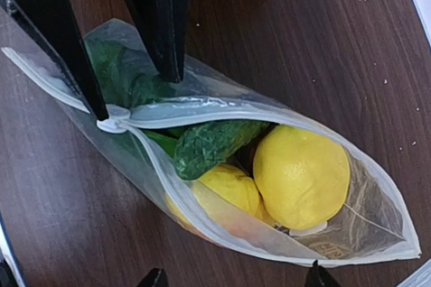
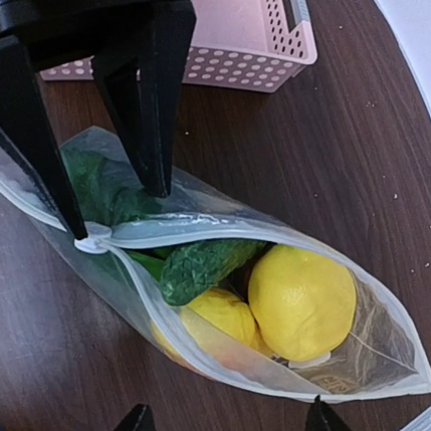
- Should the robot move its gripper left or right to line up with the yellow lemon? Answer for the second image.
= right
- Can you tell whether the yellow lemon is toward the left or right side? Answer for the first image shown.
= right
